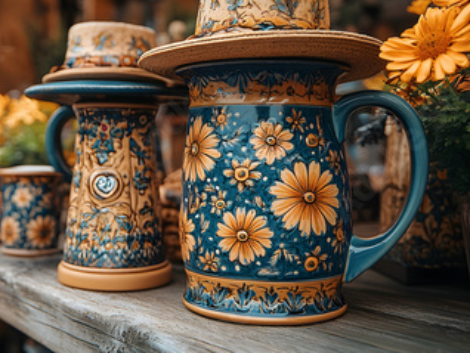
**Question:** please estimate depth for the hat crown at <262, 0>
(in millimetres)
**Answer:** 498

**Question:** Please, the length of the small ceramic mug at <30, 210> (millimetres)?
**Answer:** 93

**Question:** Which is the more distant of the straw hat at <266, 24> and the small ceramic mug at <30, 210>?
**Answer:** small ceramic mug

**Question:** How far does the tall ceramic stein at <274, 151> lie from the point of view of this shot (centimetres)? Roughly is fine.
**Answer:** 49

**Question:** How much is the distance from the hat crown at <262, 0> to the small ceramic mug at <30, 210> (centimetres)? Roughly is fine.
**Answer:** 35

